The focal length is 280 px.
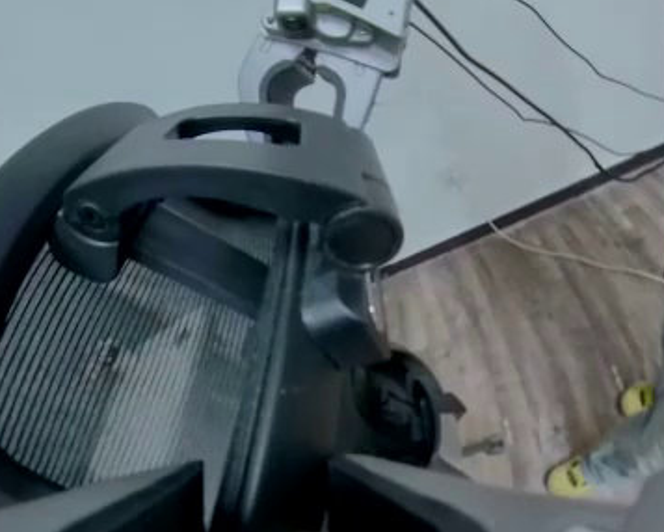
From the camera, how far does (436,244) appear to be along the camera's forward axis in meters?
1.35

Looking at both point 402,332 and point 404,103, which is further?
point 402,332

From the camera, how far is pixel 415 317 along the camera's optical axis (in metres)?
1.25

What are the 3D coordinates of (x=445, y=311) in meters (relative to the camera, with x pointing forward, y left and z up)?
(1.201, -0.484, -0.179)

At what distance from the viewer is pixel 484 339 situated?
3.441 feet

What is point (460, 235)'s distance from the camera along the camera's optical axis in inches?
52.04

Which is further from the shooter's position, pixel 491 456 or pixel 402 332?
pixel 402 332

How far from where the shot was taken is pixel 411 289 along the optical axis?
134.5cm

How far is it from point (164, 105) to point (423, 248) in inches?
48.06

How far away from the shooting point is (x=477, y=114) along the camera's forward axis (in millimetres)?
995

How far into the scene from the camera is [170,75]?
0.80 meters

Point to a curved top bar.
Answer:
[242,175]

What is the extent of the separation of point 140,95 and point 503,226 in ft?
5.01

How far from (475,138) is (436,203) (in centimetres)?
29.8

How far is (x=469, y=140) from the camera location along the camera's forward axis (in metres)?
1.05

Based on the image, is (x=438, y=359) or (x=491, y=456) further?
(x=438, y=359)

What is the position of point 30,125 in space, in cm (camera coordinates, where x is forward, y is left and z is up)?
(73.1, 118.1, 69.4)

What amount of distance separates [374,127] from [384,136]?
0.05m
